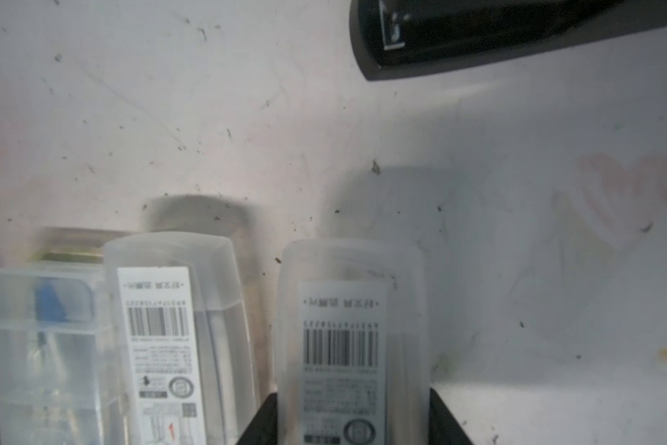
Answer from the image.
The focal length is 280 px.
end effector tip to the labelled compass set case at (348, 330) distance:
4.1 cm.
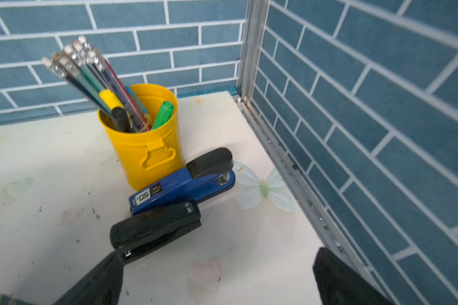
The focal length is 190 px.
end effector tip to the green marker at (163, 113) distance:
15.7 cm.
